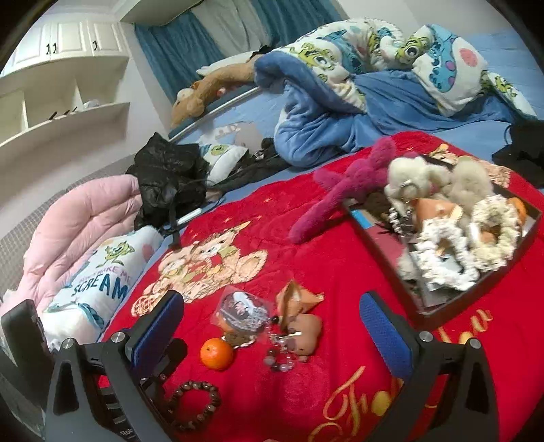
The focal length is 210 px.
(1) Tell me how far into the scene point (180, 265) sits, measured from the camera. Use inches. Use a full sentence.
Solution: Relative to the camera, point (180, 265) sits at a depth of 19.3in.
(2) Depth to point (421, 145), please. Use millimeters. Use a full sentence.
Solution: The z-distance from the camera to point (421, 145) is 427mm.
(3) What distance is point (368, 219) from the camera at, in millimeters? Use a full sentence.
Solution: The range from the camera to point (368, 219) is 304mm.
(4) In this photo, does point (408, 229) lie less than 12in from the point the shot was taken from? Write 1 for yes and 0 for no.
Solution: 1
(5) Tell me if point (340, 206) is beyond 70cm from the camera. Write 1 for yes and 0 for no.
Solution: 0
